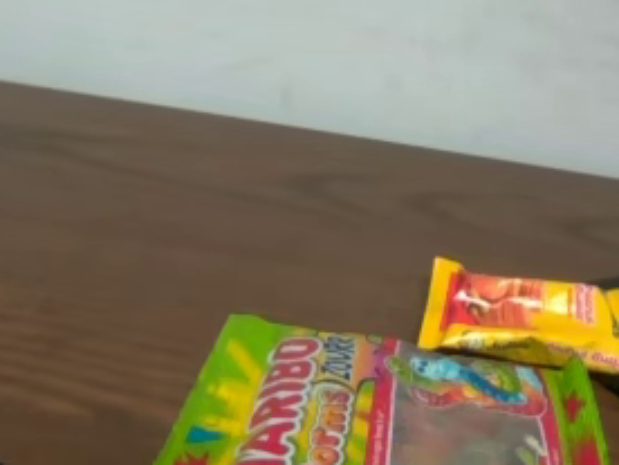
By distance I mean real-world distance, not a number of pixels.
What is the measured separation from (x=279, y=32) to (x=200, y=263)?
0.235 meters

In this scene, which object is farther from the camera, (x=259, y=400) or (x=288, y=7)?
(x=288, y=7)

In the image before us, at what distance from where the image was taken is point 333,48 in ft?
1.913

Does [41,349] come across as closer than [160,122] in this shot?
Yes

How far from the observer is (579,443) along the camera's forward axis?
311 mm

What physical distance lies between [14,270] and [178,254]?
89 millimetres

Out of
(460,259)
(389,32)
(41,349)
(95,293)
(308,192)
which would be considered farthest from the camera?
(389,32)

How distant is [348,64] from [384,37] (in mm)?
36

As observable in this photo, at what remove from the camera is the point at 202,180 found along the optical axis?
519mm

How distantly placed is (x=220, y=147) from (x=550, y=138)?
270mm

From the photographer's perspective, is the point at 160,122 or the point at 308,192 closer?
the point at 308,192

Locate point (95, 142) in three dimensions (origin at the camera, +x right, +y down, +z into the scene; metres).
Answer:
(-0.158, -0.066, 0.549)

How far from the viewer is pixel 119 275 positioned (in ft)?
1.350

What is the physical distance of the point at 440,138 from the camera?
1.999 feet

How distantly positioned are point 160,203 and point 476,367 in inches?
9.50

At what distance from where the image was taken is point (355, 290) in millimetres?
423

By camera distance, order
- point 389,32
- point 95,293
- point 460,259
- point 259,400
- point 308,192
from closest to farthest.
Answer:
point 259,400
point 95,293
point 460,259
point 308,192
point 389,32

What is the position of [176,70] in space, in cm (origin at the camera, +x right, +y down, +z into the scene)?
(-10.9, -13.3, 60.8)

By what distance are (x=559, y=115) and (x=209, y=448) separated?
42.0 cm

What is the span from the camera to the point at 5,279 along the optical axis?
0.398 metres

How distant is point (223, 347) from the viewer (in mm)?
354

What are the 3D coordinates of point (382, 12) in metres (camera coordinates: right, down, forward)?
(0.057, -0.170, 0.564)

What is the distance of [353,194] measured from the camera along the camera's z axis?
20.66 inches
